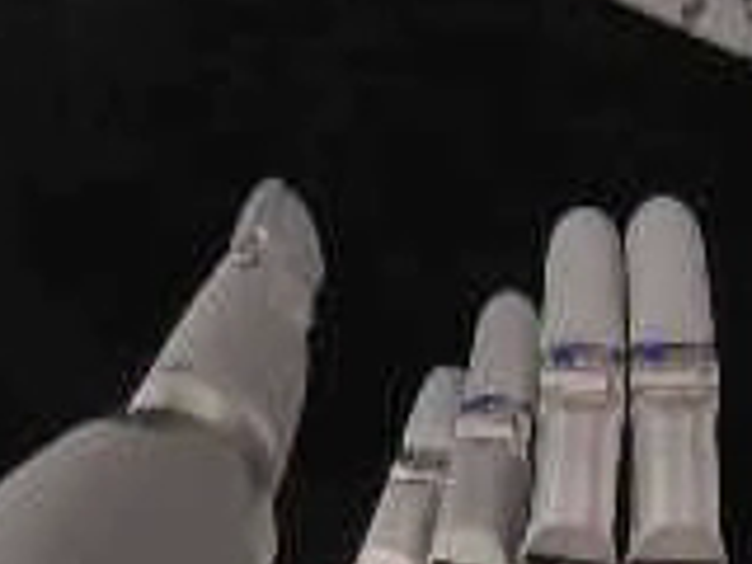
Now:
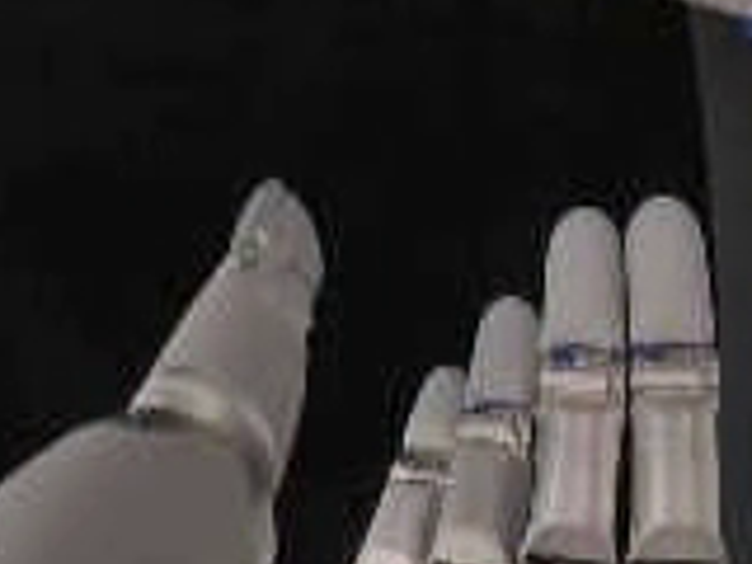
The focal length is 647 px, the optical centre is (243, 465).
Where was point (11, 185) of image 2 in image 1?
[59, 227]
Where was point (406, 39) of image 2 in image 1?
[453, 76]
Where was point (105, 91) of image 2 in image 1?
[152, 131]
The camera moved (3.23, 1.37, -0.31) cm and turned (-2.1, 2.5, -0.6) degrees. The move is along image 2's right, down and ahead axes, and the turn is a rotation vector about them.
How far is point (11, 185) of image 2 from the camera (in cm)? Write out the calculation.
Same point in image 1: (59, 227)
Lens distortion: too large to triangulate
Estimated depth ≈ 79.7 cm
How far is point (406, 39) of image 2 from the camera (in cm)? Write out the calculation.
Same point in image 1: (453, 76)
Lens distortion: too large to triangulate
Estimated depth ≈ 76.7 cm
